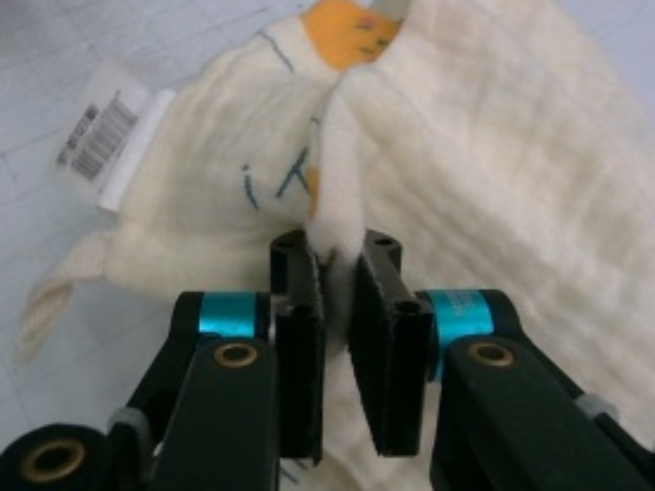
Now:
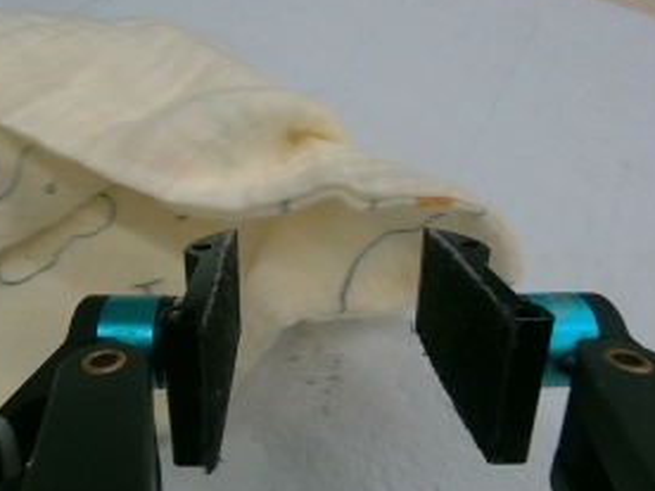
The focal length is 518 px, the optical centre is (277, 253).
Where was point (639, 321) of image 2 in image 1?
out of view
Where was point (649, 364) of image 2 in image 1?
on the gripper
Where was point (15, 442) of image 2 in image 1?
on the gripper
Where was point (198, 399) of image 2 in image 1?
on the gripper
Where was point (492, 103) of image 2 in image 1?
out of view
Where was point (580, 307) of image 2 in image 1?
on the gripper
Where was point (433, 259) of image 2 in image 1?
on the gripper
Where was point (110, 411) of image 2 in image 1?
on the gripper
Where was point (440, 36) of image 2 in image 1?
out of view
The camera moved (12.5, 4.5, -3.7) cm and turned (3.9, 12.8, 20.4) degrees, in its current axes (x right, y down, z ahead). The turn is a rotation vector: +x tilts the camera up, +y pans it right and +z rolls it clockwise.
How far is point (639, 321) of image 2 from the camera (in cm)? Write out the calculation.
In image 1: out of view, so can't triangulate
Depth ≈ 17.8 cm
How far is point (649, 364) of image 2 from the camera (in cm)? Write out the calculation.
In image 1: it moves with the camera, so can't triangulate
Depth ≈ 6.4 cm
